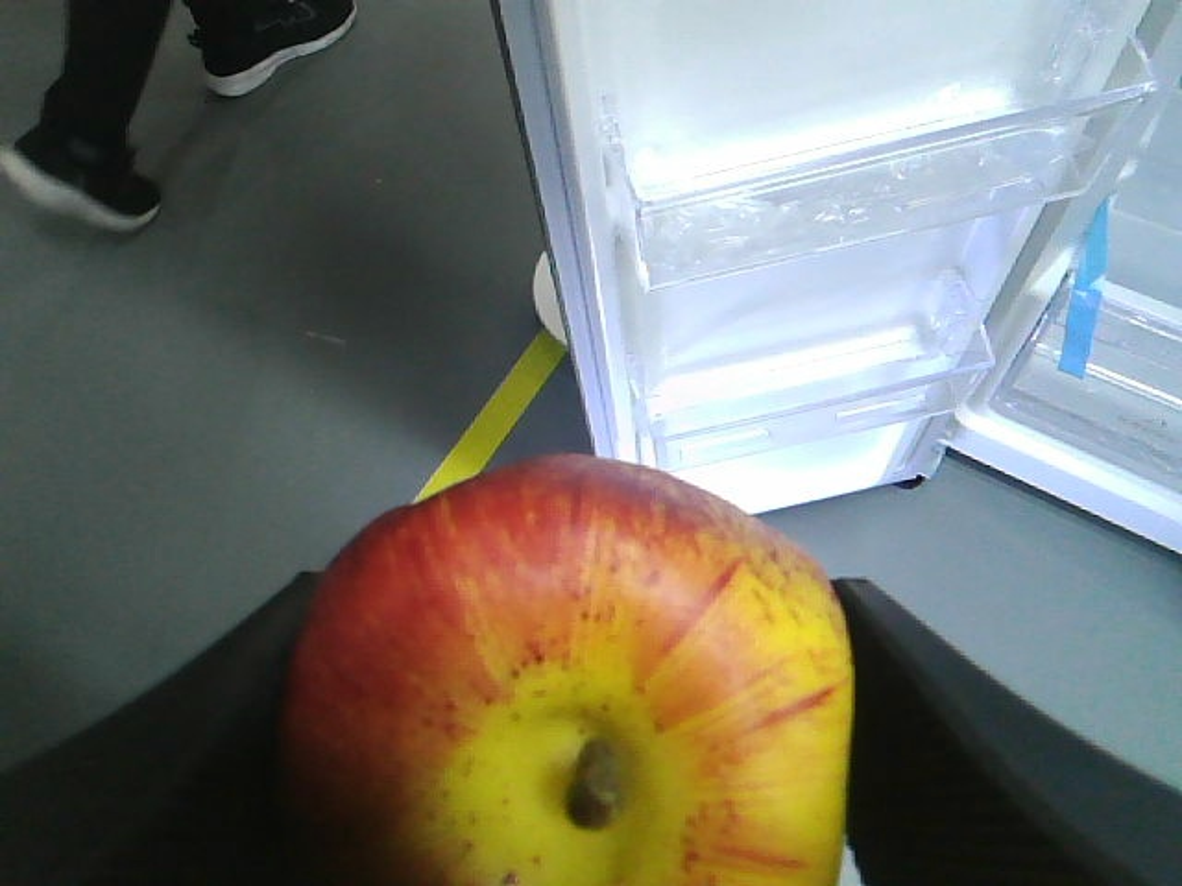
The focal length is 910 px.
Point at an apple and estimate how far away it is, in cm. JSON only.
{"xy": [573, 674], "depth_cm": 9.1}
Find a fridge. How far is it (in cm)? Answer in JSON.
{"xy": [863, 239], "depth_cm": 52.8}
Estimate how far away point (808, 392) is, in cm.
75.0
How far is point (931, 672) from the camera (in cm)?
9.2
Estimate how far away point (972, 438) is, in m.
1.108
